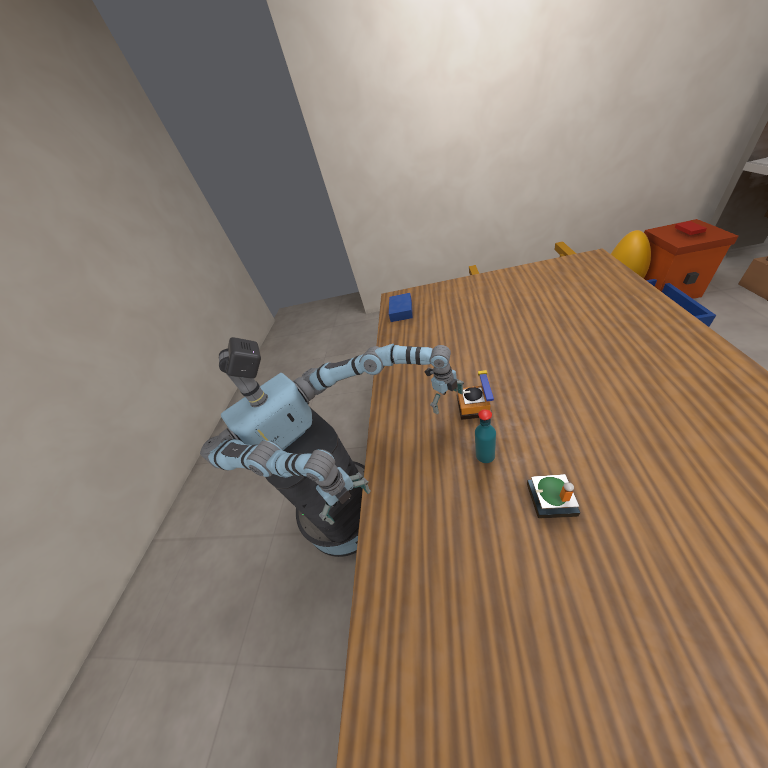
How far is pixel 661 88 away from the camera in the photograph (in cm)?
217.9

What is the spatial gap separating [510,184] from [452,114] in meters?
0.76

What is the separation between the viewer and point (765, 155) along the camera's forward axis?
2205 millimetres

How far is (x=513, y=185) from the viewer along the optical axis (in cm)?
263.5

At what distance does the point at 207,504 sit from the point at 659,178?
4.61 metres

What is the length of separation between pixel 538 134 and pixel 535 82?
0.32 m

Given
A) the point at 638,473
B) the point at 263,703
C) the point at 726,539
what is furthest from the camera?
the point at 263,703

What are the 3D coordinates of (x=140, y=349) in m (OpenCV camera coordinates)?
(-1.807, -0.256, 2.165)

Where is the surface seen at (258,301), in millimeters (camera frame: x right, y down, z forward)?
(-1613, -1060, 3749)

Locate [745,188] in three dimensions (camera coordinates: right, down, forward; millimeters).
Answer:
(2915, -1577, 2352)

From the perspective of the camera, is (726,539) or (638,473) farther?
(638,473)

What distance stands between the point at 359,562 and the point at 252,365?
0.70 m

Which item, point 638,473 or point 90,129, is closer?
point 638,473

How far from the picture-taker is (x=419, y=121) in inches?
92.88

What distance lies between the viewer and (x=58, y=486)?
1611 millimetres

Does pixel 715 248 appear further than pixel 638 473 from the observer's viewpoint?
Yes

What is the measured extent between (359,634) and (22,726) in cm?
197.6

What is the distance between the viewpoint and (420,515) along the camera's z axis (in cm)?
95.0

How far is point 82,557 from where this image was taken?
166.8 cm

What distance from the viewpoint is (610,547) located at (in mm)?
776

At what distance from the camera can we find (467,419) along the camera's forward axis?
1.17m

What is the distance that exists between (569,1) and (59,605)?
186.54 inches

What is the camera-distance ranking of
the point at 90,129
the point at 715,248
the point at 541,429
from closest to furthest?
the point at 541,429 → the point at 90,129 → the point at 715,248
